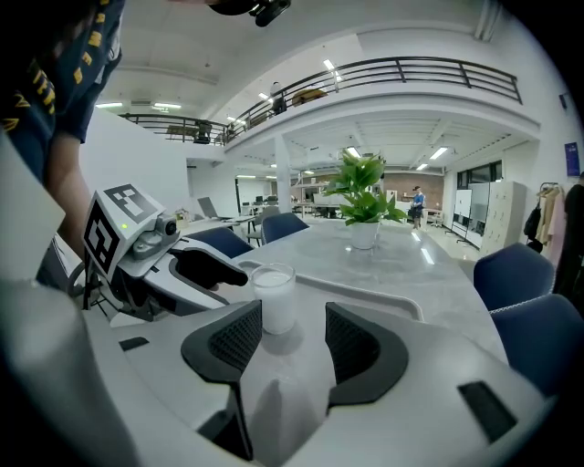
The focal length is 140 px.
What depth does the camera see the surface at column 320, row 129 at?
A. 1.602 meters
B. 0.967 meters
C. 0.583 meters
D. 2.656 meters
D
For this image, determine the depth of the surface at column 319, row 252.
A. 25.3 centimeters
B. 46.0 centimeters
B
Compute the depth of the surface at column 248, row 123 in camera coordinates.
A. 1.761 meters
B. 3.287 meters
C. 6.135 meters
B
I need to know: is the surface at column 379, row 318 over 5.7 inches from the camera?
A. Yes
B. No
B
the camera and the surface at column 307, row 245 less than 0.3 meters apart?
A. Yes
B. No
B
